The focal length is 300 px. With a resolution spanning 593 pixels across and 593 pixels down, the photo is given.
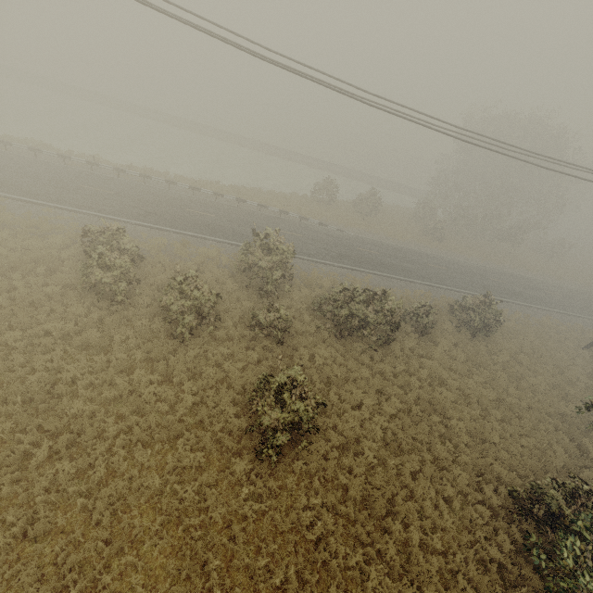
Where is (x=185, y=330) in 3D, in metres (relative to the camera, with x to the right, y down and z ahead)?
(-4.71, 1.44, 12.60)

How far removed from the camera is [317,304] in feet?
56.3

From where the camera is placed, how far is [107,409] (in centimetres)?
1015

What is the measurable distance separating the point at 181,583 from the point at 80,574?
2356 millimetres

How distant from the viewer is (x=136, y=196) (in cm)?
2272

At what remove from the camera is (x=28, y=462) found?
27.6ft

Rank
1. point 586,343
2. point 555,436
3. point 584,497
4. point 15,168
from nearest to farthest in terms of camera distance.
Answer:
point 584,497, point 555,436, point 15,168, point 586,343

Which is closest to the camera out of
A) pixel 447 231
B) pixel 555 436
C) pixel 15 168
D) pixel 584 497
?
pixel 584 497

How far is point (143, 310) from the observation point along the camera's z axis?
13.8 metres

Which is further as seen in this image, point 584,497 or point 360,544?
point 584,497

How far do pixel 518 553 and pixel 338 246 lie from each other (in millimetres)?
21040

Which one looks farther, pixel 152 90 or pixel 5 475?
pixel 152 90

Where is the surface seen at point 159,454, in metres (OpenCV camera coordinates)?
(-4.39, 5.07, 9.52)

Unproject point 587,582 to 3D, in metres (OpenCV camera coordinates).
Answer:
(7.45, 7.31, 7.58)

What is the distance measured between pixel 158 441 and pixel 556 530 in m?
13.9

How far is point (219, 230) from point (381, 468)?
18310 millimetres

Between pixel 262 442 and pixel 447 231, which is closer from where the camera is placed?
pixel 262 442
